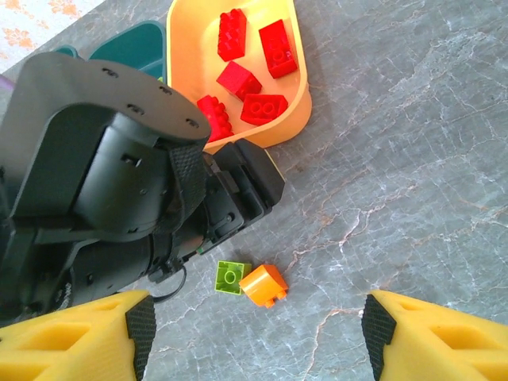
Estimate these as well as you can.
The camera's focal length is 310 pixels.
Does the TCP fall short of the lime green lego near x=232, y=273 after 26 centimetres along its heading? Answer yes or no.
No.
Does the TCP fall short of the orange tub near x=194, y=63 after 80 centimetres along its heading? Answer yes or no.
No.
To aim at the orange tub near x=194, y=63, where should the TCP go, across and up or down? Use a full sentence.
Before approaching the orange tub near x=194, y=63, the arm must first move 8.8 centimetres to the left and 4.0 centimetres up.
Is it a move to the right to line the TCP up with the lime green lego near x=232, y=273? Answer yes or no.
No.
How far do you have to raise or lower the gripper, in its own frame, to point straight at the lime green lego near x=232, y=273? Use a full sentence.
In the end effector's frame, the vertical correction needed to align with the lime green lego near x=232, y=273 is 15.4 centimetres down.
